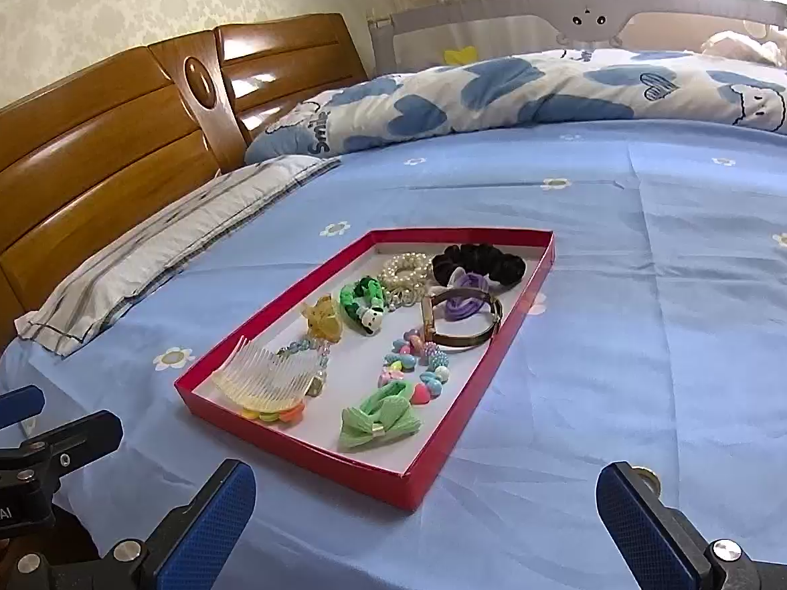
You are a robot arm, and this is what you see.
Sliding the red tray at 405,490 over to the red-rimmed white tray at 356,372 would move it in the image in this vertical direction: up.
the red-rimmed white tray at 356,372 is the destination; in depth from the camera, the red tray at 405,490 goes farther
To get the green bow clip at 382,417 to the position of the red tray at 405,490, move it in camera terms 1.5 centimeters right, 2.5 centimeters down and 4.8 centimeters back.
